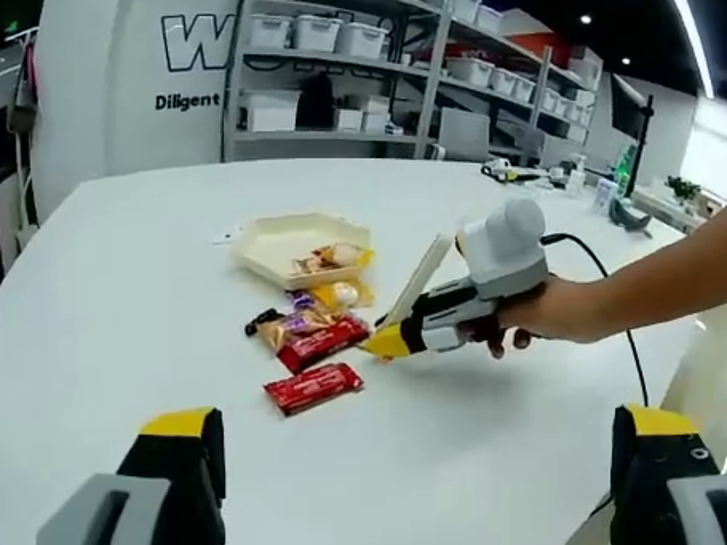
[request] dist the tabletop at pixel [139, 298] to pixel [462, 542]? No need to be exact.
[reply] 44 centimetres.
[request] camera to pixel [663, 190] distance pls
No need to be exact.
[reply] 249 centimetres.
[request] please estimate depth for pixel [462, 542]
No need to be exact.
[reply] 17 centimetres.
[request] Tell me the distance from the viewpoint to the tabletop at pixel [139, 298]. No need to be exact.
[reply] 38 centimetres.
